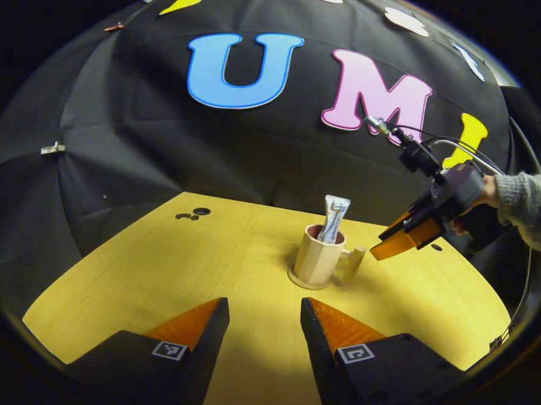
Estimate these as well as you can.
In the actual world, the wooden table located at (152, 271) is how far from the round coaster located at (304, 284)? No need to be exact.
Answer:
0.28 meters
I'd like the distance from the camera to the wooden table located at (152, 271). No need to be exact.
Answer:
0.28 meters
closer one? point (114, 134) / the round coaster located at (304, 284)
Answer:
the round coaster located at (304, 284)
Of the toothpaste tube located at (334, 219) and point (370, 269), which sits deeper in the scene?
Answer:
point (370, 269)
Of point (165, 184) and point (346, 114), which one is farther from the camera?
Answer:
point (165, 184)
